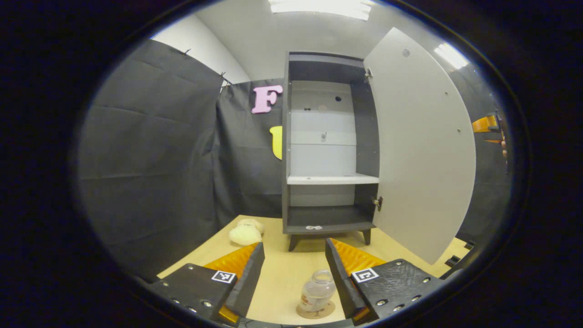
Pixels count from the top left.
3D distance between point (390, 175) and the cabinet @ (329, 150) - 40.6 cm
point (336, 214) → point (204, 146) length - 109.1 cm
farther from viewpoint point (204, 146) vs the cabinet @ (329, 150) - Point (204, 146)
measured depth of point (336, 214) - 64.5 cm
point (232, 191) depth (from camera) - 108.9 cm
